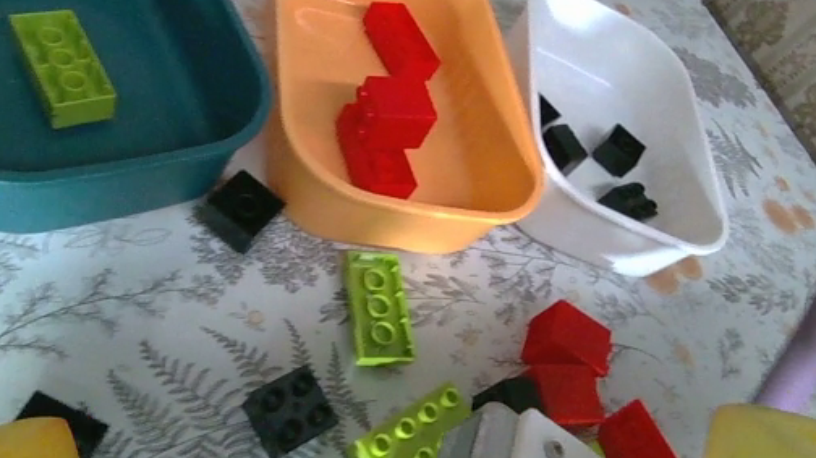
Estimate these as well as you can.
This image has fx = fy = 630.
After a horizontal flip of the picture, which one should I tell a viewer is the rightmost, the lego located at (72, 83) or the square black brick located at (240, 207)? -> The lego
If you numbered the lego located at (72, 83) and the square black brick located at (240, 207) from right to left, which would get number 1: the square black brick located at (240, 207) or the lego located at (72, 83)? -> The square black brick
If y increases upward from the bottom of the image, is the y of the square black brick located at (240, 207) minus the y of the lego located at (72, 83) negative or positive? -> Negative
